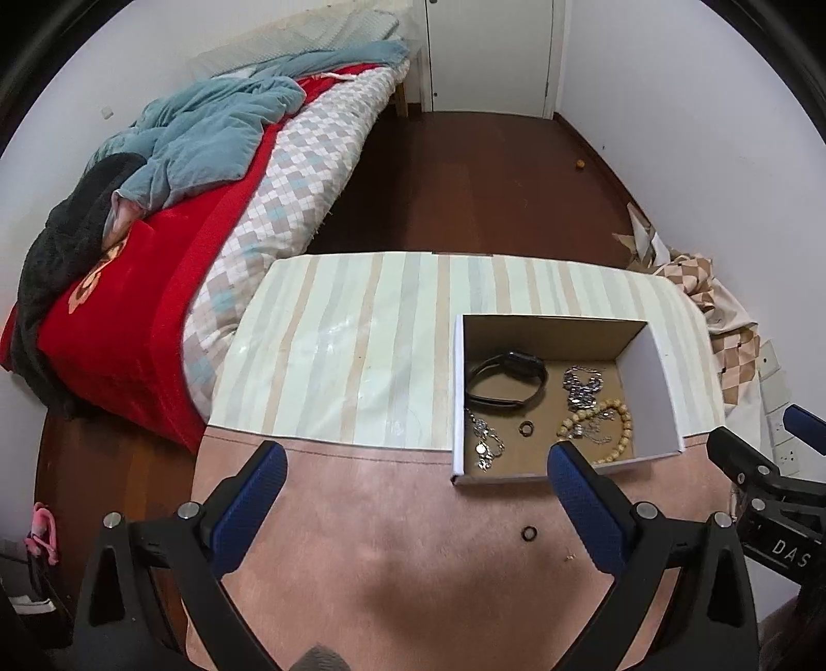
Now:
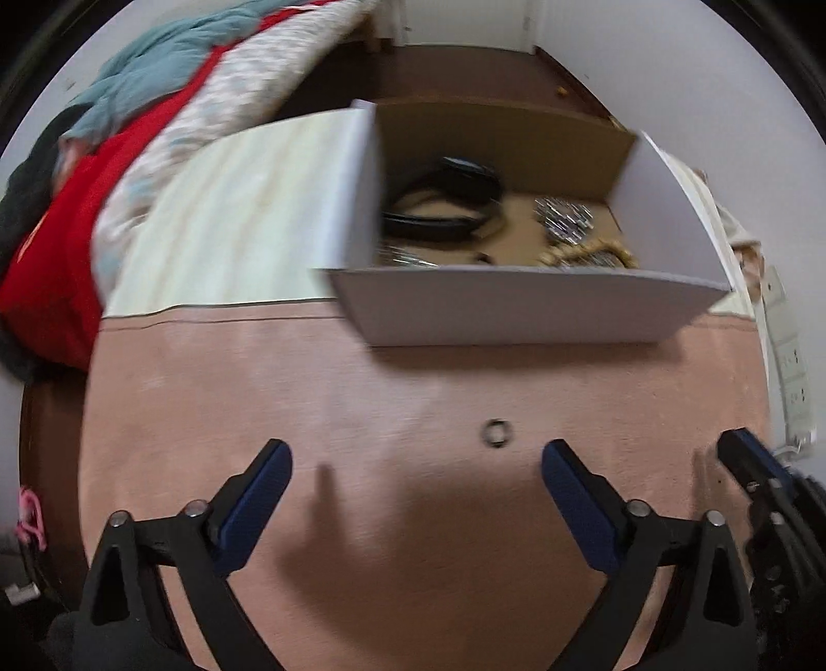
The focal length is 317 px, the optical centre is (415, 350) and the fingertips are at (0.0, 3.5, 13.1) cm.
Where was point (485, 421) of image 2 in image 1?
[523, 527]
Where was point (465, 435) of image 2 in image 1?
[511, 535]
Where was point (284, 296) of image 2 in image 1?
[390, 445]
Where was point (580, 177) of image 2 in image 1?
[597, 349]
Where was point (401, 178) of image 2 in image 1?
[477, 364]
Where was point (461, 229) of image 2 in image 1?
[516, 407]
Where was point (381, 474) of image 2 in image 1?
[460, 558]
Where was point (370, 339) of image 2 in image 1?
[458, 482]
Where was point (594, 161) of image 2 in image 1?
[609, 342]
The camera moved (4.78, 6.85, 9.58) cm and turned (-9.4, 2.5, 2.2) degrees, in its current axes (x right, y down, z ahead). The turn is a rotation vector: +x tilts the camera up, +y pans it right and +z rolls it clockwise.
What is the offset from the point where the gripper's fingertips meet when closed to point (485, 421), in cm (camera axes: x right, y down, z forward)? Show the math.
Match in image 1: (523, 527)
Lens distortion: too large to triangulate
Depth ≈ 14.3 cm
Right of the camera ≈ 3.3 cm
Down from the camera ≈ 3.4 cm
Offset = (right, down, depth) - fingertips = (3.3, 3.4, 14.3) - (0.0, 3.5, 13.1) = (3.3, -0.1, 1.2) cm
Would closing now pinch that exact spot? maybe
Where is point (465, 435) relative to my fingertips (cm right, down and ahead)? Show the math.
Match in image 1: (511, 535)
Lens distortion: too large to triangulate
Depth ≈ 14.2 cm
Right of the camera ≈ 2.3 cm
Down from the camera ≈ 4.0 cm
Offset = (right, down, depth) - fingertips = (2.3, 4.0, 14.2) - (0.0, 3.5, 13.1) = (2.3, 0.5, 1.1) cm
Would closing now pinch that exact spot? maybe
